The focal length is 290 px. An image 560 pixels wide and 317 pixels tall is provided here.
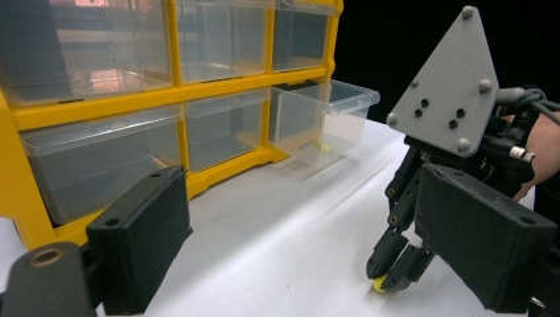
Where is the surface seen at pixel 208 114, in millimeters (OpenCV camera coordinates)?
(-70, -43, 280)

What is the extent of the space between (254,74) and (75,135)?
0.189 m

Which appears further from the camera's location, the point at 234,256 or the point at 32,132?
the point at 234,256

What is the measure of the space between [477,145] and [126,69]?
251 mm

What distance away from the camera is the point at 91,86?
0.210m

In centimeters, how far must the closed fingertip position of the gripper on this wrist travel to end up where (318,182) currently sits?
25.6

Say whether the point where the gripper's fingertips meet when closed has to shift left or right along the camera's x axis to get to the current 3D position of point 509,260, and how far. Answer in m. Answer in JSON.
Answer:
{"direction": "right", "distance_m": 0.043}

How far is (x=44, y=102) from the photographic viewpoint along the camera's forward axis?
7.53 inches

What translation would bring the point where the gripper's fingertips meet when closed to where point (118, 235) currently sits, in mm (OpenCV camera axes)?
(-45, 9, -51)

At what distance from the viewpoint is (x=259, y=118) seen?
36.2 centimetres

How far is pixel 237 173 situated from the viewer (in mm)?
368

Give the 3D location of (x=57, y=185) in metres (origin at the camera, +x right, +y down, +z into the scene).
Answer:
(-0.168, 0.020, 0.214)

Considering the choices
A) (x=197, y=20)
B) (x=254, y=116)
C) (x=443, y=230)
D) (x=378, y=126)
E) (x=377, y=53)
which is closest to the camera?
(x=443, y=230)

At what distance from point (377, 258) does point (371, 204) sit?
0.120 m

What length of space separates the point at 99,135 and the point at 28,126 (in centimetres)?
4.0

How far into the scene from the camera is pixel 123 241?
0.063 m

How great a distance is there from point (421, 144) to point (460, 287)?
127 mm

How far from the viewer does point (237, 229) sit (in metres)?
0.273

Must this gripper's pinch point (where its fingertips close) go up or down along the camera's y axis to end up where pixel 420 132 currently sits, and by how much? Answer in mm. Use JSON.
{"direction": "up", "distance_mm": 24}

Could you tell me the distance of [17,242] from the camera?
0.234 meters

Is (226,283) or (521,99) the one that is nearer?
(521,99)

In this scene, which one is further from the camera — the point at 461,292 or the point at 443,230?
the point at 461,292

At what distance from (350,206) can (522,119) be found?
18.1 cm

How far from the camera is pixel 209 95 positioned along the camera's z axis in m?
0.280

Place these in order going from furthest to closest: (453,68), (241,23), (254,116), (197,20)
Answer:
(254,116) > (241,23) > (197,20) > (453,68)

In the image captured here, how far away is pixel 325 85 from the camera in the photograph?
40.7 cm

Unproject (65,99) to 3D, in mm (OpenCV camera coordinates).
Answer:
(-151, -42, 200)
